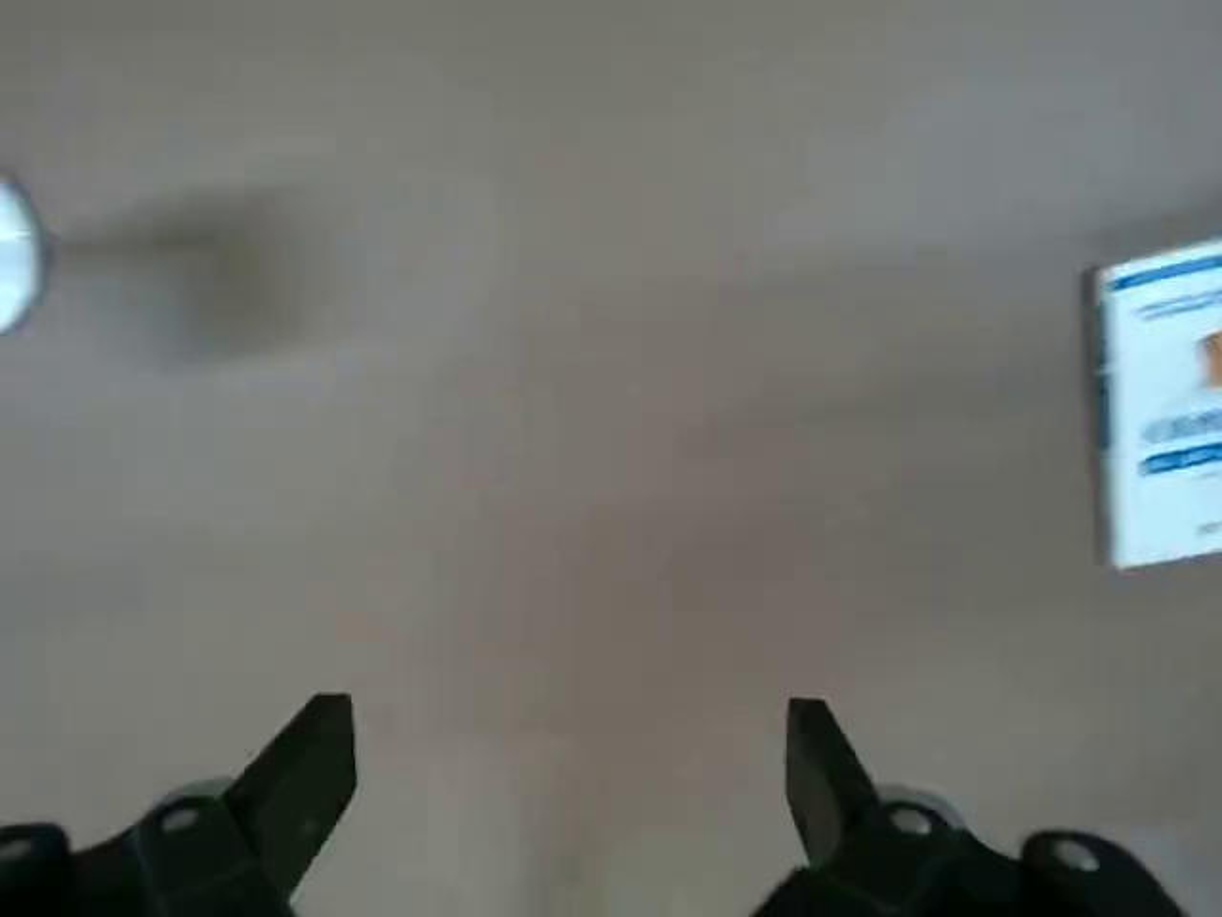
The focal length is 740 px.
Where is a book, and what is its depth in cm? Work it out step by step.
Position in the image: (1159, 300)
Opposite edges: (1158, 255), (1158, 562)
Size in the image = 562 - 255 = 307 px
Actual size ~ 23.9 cm
Distance = focal length * actual size / size in the image = 740 * 23.9 / 307 = 57.6 cm
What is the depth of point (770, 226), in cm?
53.2
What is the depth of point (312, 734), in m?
0.13
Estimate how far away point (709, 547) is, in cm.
58.8
